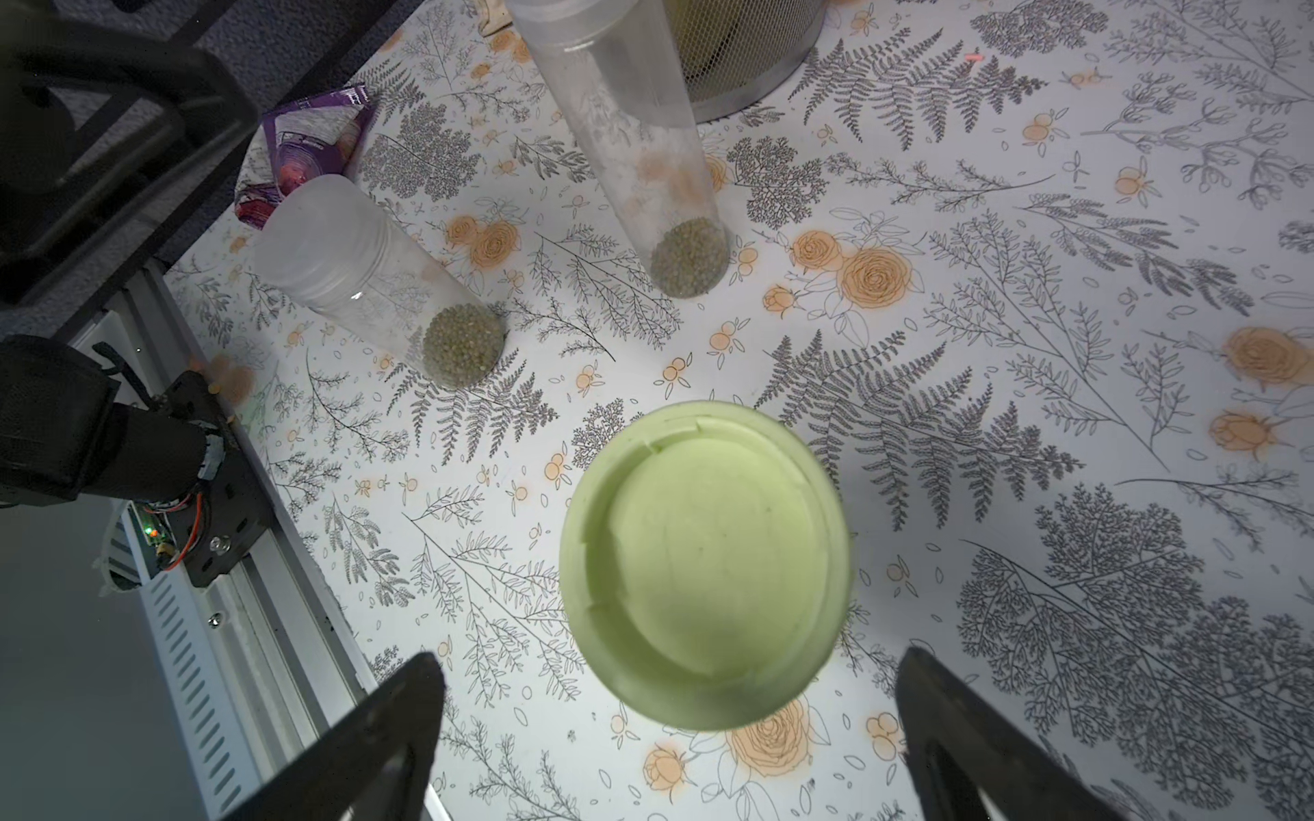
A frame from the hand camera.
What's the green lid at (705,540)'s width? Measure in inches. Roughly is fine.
3 in.
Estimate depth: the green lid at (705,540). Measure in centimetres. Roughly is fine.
13 cm.
